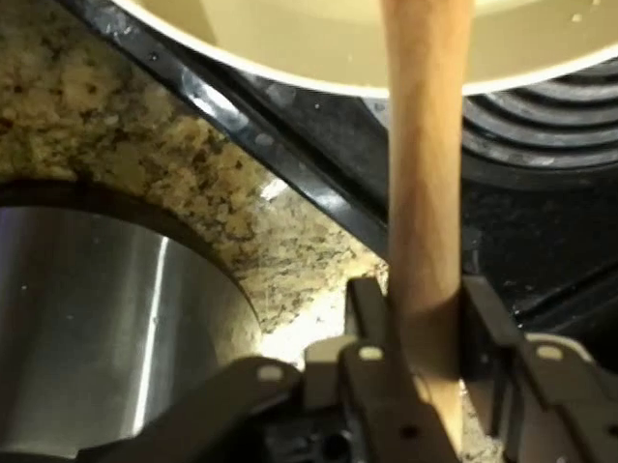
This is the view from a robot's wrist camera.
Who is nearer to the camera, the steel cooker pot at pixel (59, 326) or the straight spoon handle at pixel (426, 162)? The straight spoon handle.
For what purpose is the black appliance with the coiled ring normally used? It is normally used for heating and cooking food.
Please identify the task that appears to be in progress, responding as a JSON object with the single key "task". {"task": "stirring the contents of a pan with a wooden utensil"}
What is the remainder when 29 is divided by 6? The remainder is five.
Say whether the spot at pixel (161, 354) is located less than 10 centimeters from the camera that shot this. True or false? False.
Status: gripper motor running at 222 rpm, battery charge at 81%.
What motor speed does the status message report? The reported motor speed is 222 rpm.
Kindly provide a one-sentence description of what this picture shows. A dark gripper holds a wooden utensil that extends over a pale pan on a black stovetop, beside a speckled stone countertop and a shiny metal vessel.
